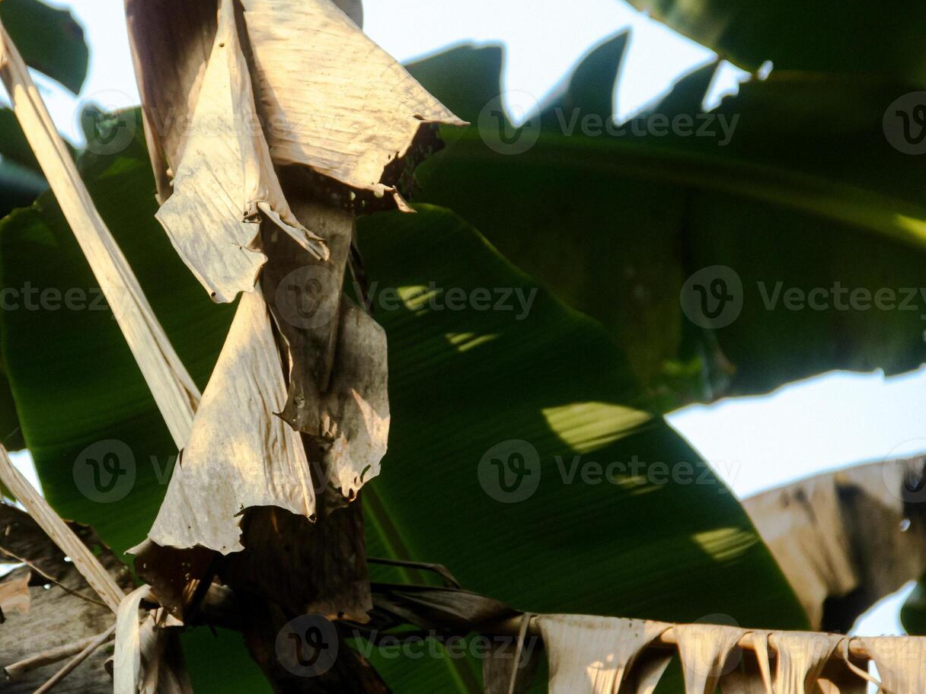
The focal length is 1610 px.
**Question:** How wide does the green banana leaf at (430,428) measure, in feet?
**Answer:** Close to 1.8 ft.

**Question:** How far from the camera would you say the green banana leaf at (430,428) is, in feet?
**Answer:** 6.2 ft from the camera.

